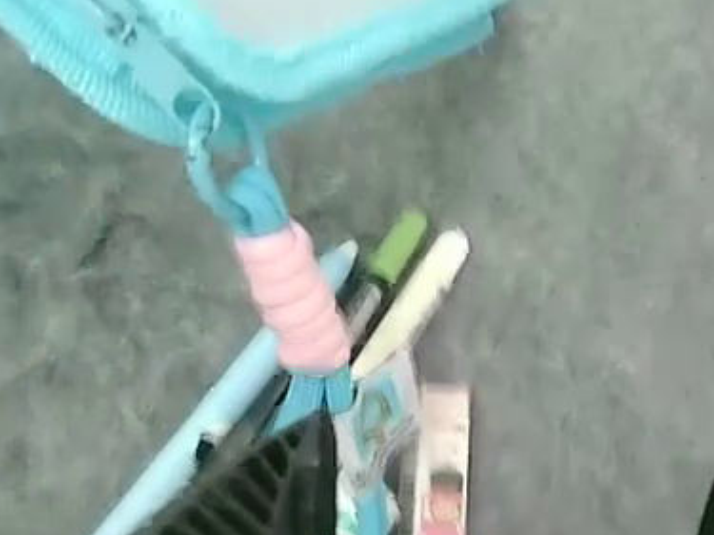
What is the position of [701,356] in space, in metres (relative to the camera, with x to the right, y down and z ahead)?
(0.117, 0.030, 0.285)

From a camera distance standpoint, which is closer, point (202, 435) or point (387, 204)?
point (202, 435)

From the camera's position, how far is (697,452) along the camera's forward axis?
0.893 ft

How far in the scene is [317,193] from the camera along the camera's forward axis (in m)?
0.272

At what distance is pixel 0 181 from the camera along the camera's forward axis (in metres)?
0.250

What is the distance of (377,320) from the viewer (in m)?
0.258

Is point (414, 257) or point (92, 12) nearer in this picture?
point (92, 12)

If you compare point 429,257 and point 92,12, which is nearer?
point 92,12

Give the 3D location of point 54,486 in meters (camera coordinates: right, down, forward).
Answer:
(-0.078, 0.056, 0.226)

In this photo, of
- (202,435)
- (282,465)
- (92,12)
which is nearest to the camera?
(282,465)

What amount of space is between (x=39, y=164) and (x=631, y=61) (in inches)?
8.42

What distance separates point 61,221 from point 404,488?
0.124 meters

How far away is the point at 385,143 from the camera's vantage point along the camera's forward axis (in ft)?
0.933

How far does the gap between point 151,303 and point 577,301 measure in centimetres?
13.6

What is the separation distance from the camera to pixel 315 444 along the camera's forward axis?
0.112m

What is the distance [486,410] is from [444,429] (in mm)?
17

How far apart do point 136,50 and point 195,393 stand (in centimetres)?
11.3

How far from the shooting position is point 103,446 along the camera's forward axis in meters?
0.232

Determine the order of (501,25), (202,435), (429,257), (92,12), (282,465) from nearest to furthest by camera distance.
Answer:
(282,465) → (92,12) → (202,435) → (429,257) → (501,25)

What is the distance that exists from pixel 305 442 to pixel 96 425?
0.450 ft

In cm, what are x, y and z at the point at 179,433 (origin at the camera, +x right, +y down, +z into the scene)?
(-4.7, 4.5, 23.3)

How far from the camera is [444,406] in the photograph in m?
0.254

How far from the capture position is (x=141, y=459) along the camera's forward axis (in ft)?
0.763
